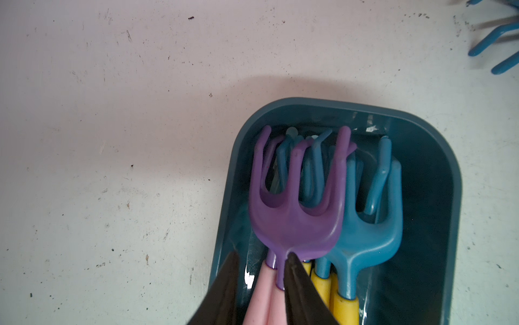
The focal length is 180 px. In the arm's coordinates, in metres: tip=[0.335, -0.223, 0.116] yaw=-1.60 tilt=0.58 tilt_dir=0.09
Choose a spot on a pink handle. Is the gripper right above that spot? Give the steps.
Pink handle: at (256, 315)
Where the gripper would land: (265, 235)
Gap right in the image ≈ -0.007 m
Gap up in the image ≈ -0.062 m
Image right, in the arm's axes = (cos(yaw), sin(yaw)) = (cos(-1.60), sin(-1.60)) = (-0.029, -1.000)
Image up, in the arm's axes = (-sin(yaw), cos(yaw)) = (1.000, -0.029)
Move = gap right * image right + gap up * image up = -0.007 * (-0.029, -1.000) + (-0.062) * (1.000, -0.029) = (-0.062, 0.009) m
Target = tip + move = (0.335, -0.223) + (-0.062, 0.009) = (0.273, -0.214) m
Distance to move = sqrt((-0.062)^2 + 0.009^2) = 0.063 m
Lined up (within 0.02 m)? 0.063 >= 0.02, so no
